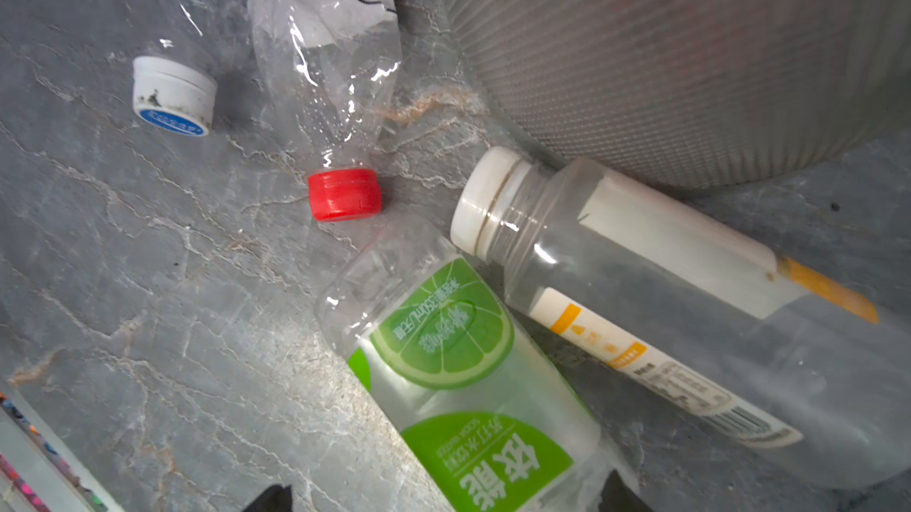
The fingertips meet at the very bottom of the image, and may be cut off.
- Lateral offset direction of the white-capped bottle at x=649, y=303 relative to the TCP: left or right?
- right
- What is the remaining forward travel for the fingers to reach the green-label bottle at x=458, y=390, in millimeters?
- about 32 mm
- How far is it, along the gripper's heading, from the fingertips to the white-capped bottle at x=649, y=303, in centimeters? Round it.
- about 4 cm
